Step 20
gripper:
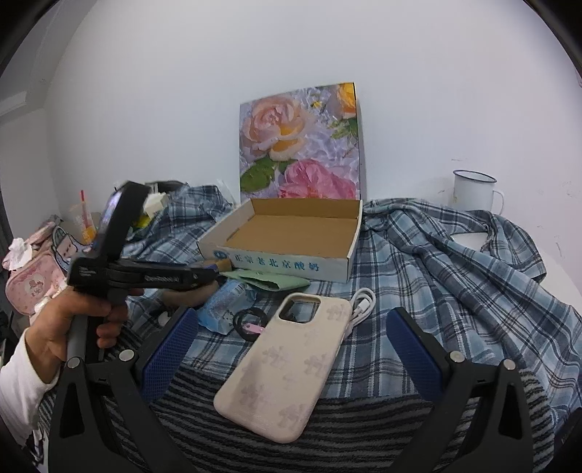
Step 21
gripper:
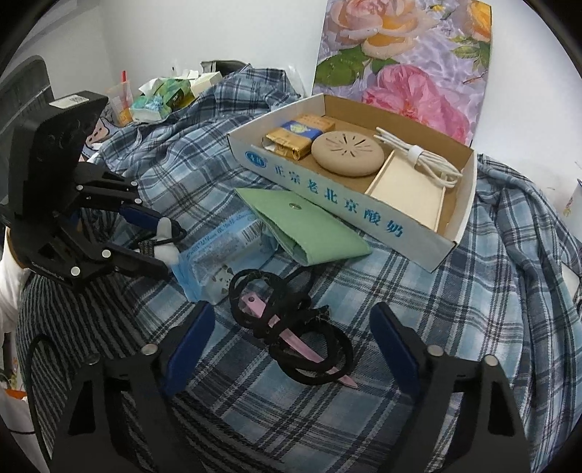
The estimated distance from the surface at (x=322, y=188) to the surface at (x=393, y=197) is 7 centimeters.
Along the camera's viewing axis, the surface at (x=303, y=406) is 10 centimeters out.
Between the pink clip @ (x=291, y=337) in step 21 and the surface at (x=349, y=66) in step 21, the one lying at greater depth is the surface at (x=349, y=66) in step 21.
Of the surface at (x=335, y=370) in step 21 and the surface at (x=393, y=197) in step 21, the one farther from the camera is the surface at (x=393, y=197) in step 21.
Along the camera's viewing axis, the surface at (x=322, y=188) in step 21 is 17 centimeters out.
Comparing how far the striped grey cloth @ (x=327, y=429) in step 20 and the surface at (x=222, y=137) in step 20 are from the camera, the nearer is the striped grey cloth @ (x=327, y=429) in step 20.
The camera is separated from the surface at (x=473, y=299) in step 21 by 12 centimeters.
